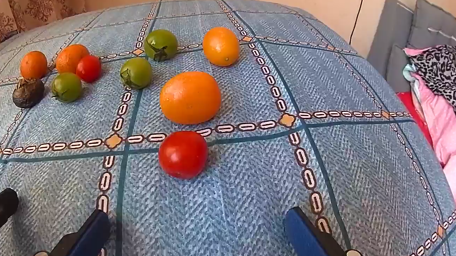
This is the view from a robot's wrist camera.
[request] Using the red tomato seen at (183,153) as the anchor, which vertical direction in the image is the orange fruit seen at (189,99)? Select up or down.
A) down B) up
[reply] B)
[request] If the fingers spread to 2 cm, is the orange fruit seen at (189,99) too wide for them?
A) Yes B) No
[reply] A)
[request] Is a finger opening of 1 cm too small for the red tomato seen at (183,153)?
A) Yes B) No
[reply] A)
